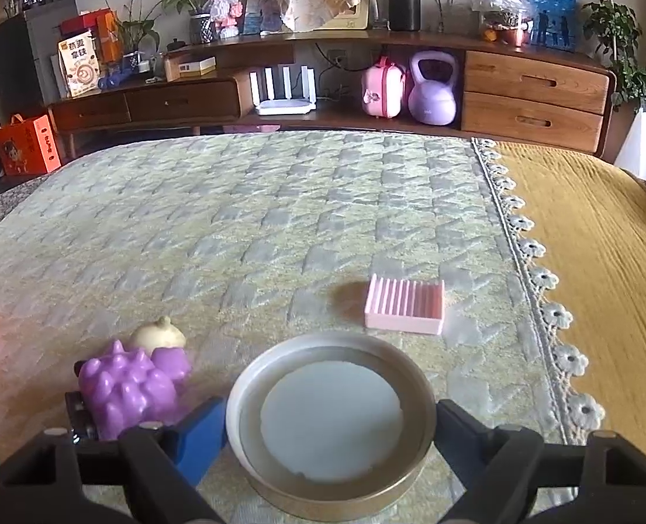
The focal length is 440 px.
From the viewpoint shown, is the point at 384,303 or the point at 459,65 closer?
the point at 384,303

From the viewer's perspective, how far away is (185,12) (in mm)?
1696

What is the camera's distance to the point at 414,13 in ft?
4.770

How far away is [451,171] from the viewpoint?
39.1 centimetres

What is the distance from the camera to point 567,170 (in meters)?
0.395

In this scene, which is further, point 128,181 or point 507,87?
point 507,87

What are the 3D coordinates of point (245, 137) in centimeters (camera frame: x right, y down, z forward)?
(-9.0, -14.6, 48.8)

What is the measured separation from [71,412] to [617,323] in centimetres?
29.3

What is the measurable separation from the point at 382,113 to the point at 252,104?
0.549m

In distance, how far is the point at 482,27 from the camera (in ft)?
4.455

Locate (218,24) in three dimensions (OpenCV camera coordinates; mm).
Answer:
(-445, -1029, 1635)

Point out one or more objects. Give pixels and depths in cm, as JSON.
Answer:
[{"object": "lid", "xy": [331, 420], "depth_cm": 12.6}, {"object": "quilted bed cover", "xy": [283, 210], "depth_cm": 34.3}]

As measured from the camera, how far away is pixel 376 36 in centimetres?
141.9

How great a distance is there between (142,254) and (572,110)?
56.26 inches

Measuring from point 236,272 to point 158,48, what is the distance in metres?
2.074

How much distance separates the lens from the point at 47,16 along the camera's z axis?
1.678m

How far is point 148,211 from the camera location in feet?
1.202

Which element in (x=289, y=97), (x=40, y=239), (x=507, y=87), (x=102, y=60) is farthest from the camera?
(x=102, y=60)
